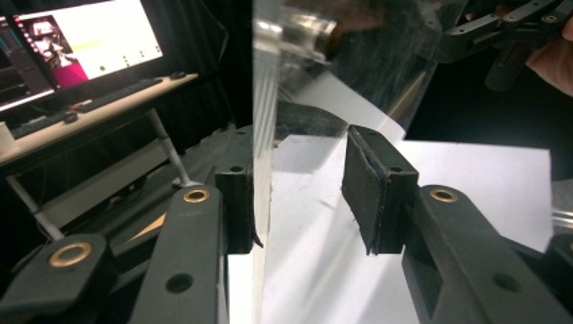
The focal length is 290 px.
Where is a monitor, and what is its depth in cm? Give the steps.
Location: (92, 39)
Opposite edges: (35, 54), (146, 16)
Apparent span = √((146 - 35)² + (54 - 16)²) = 117 px
Real span ≈ 60.7 cm
Depth = focal length · real span / apparent span = 290 · 60.7 / 117 = 150.5 cm
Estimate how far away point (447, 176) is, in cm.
46.7
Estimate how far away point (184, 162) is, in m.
2.372
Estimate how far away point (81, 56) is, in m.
1.491
